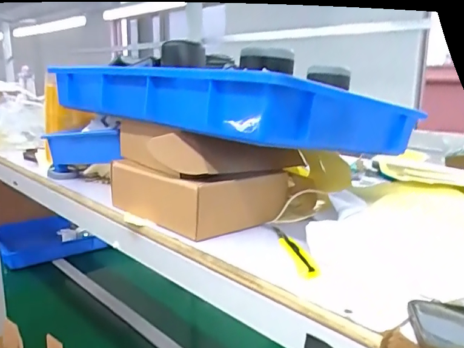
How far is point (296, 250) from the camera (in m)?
0.49
